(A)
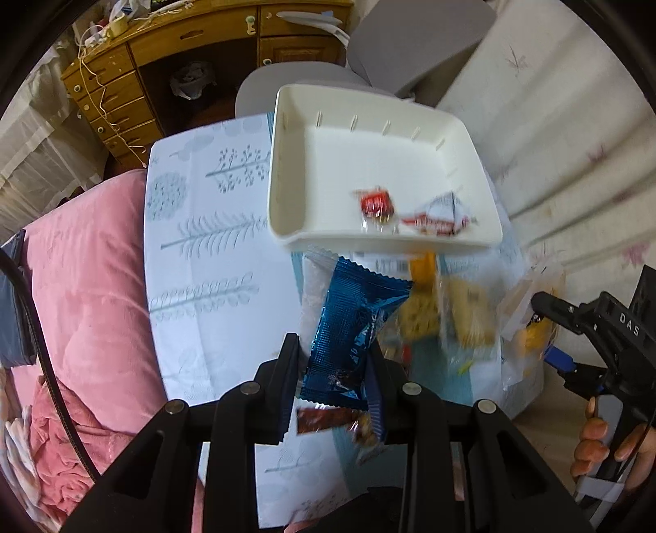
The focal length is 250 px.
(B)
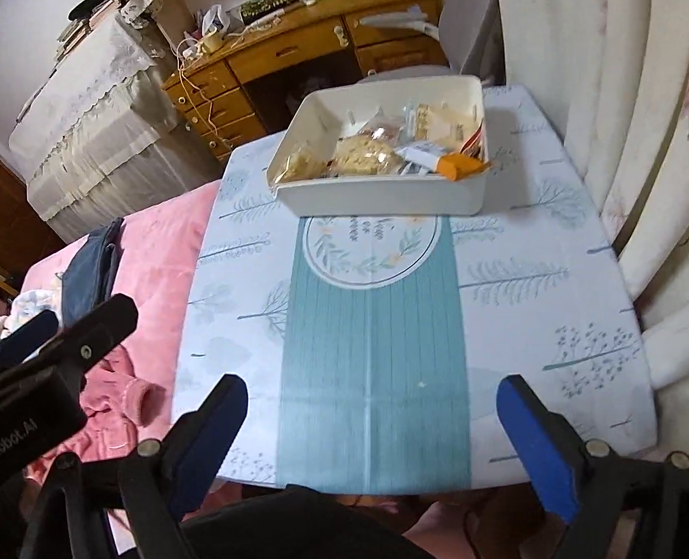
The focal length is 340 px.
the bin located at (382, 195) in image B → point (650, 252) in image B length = 34.2 cm
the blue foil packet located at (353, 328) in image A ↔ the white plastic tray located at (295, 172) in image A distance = 30.8 cm
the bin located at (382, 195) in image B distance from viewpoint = 42.9 cm
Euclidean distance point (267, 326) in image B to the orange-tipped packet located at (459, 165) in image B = 32.3 cm
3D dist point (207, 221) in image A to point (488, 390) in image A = 51.6 cm
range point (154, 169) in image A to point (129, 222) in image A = 19.0 cm
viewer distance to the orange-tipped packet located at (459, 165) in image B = 34.1 cm
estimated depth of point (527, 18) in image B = 37.5 cm
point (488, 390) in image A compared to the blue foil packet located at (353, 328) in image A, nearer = the blue foil packet located at (353, 328) in image A
